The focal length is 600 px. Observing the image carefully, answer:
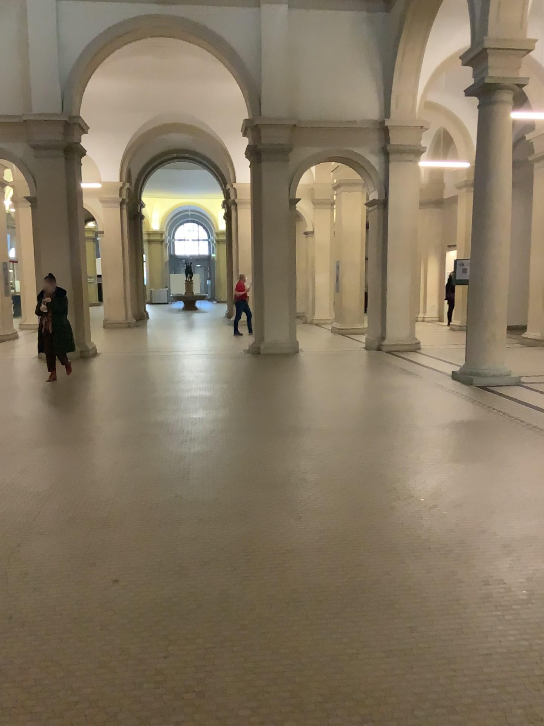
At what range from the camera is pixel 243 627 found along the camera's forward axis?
2.70 m

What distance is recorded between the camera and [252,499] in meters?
4.24

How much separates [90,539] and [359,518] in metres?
1.68

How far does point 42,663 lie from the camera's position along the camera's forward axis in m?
2.46

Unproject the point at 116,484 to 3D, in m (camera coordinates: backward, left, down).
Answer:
(-4.51, 1.16, 0.97)

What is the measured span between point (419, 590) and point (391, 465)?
1927mm

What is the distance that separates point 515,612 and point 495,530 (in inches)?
36.3

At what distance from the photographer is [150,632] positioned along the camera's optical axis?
8.73 feet

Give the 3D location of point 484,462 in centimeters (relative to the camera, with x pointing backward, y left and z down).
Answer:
(-493, -175, 88)

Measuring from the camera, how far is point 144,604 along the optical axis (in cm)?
289

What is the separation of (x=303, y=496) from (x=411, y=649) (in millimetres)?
1807

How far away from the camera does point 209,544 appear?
3523mm

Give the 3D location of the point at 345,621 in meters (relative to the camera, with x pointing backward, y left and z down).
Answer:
(-2.74, -0.34, 1.21)

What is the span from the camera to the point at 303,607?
2.86m

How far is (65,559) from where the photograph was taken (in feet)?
11.0

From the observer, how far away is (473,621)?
274cm
